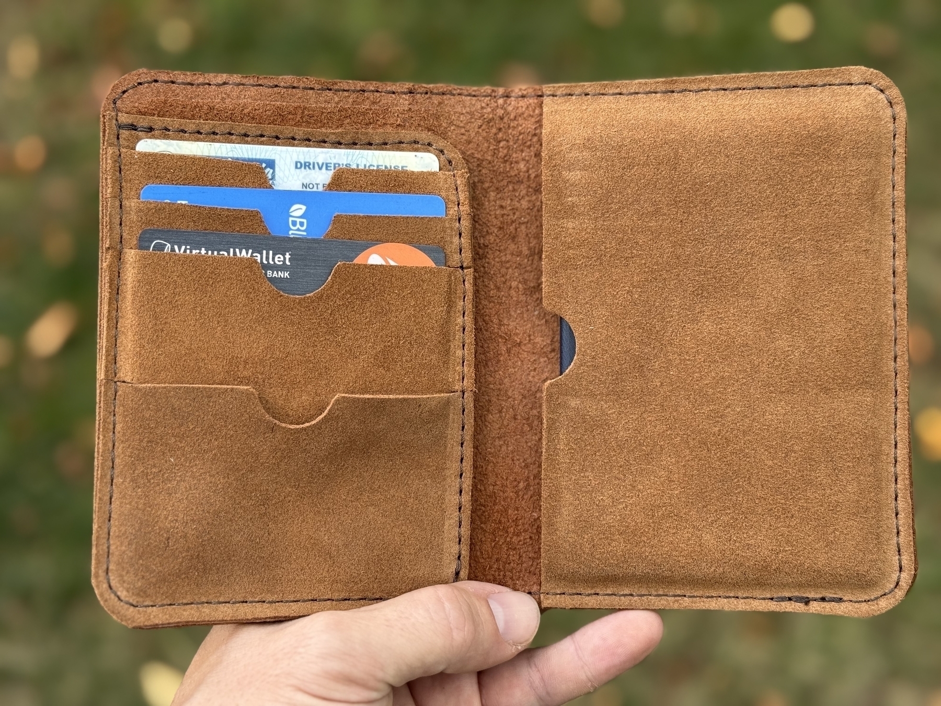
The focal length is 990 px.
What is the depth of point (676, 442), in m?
0.283
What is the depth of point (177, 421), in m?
0.267
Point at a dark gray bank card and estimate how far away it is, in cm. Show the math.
Position in the image: (290, 253)
Opposite edges: (137, 245), (442, 264)
Apparent size = √((442 − 137)² + (264 − 245)²) = 306 px
Real size ≈ 8.4 cm
Depth = focal length × real size / apparent size = 990 × 8.4 / 306 = 27.2 cm
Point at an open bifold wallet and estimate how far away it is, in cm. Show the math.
Position in the image: (471, 350)
Opposite edges: (99, 356), (906, 339)
Apparent size = √((906 − 99)² + (356 − 339)²) = 807 px
Real size ≈ 23.0 cm
Depth = focal length × real size / apparent size = 990 × 23.0 / 807 = 28.2 cm
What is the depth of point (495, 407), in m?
0.290
